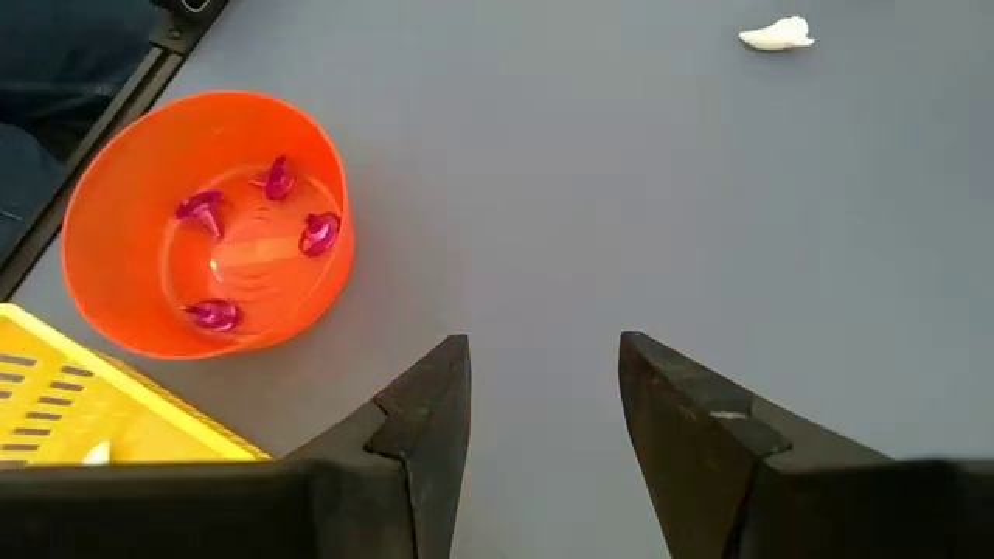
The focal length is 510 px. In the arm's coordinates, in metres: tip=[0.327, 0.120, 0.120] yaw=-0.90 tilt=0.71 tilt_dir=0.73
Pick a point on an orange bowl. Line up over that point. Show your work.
Orange bowl: pixel (210, 218)
Spot straight below the gripper: (532, 414)
Offset right in the picture: about -0.155 m
Offset up in the picture: about 0.091 m
Picture right, in the arm's axes = (cos(yaw), sin(yaw)) = (cos(-0.90), sin(-0.90)) = (0.622, -0.783)
Picture up, in the arm's axes = (-sin(yaw), cos(yaw)) = (0.783, 0.622)
Move = offset right * picture right + offset up * picture up = -0.155 * (0.622, -0.783) + 0.091 * (0.783, 0.622) = (-0.025, 0.178) m
New position = tip + move = (0.327, 0.120) + (-0.025, 0.178) = (0.302, 0.298) m
Length of the move = sqrt((-0.025)^2 + 0.178^2) = 0.180 m
Lined up already (within 0.02 m)? 0.180 >= 0.02, so no
